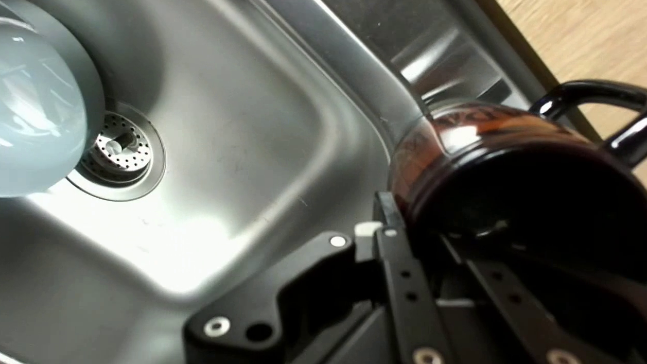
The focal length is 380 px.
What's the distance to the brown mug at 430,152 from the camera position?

15 cm

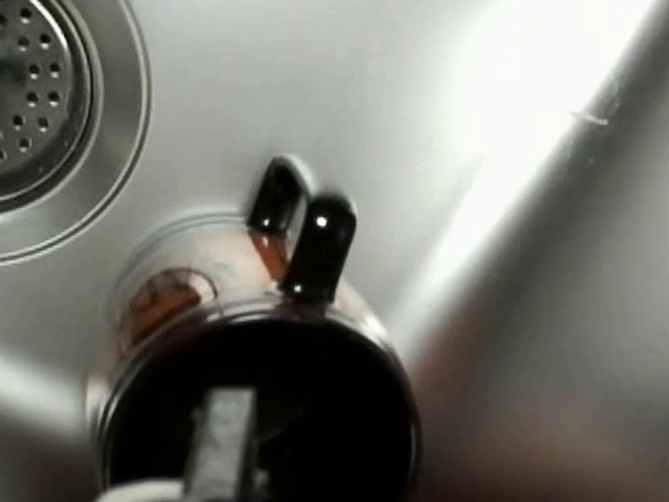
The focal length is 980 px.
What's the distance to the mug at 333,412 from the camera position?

26 cm

